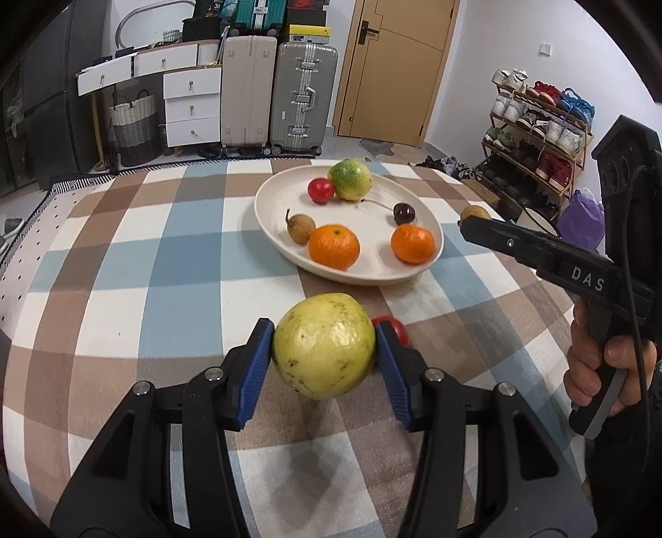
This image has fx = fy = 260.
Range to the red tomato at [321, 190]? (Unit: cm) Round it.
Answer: About 32 centimeters
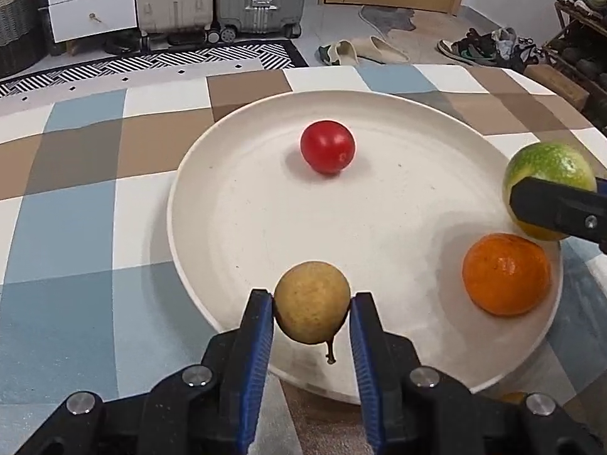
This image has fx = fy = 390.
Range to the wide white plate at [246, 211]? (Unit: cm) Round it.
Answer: About 22 centimeters
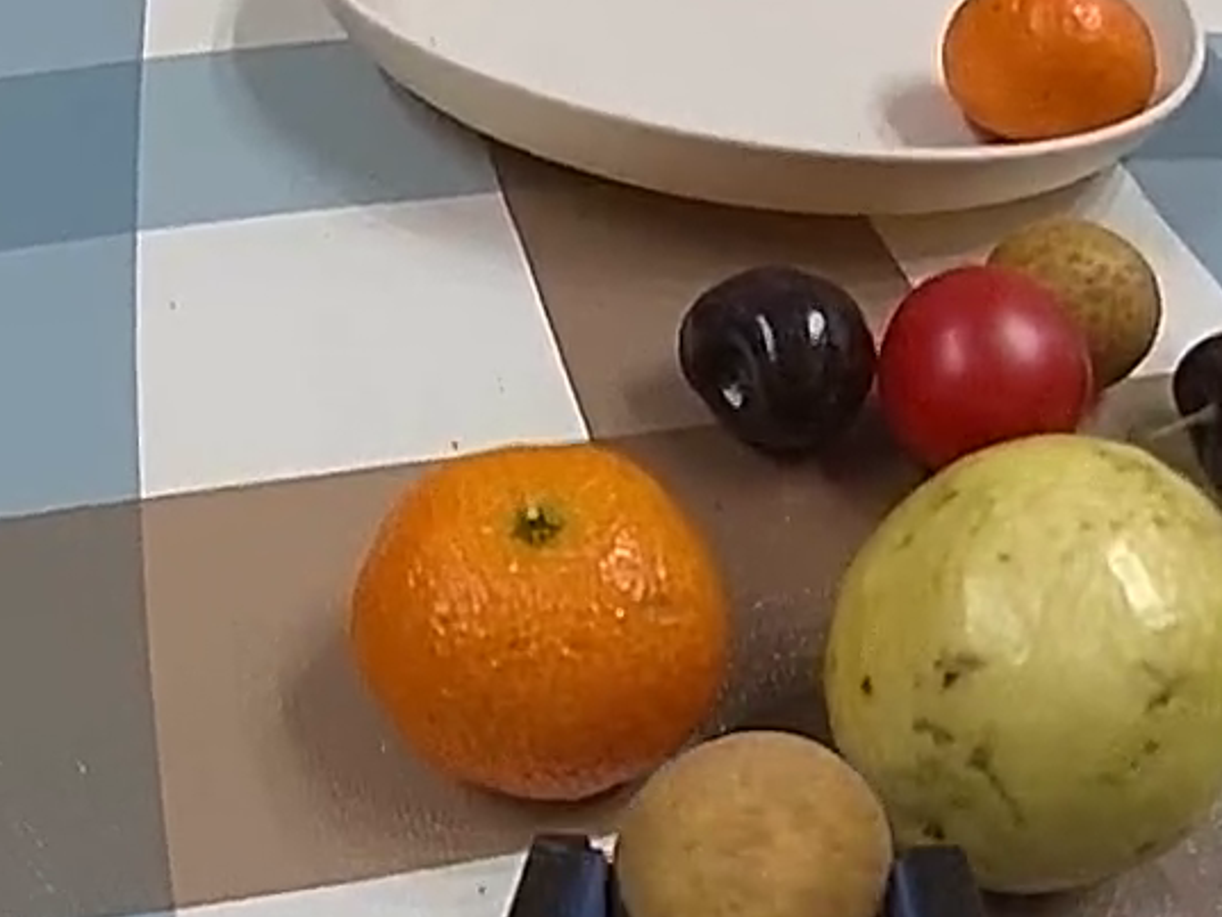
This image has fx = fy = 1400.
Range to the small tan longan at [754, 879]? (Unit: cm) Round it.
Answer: About 12 centimeters
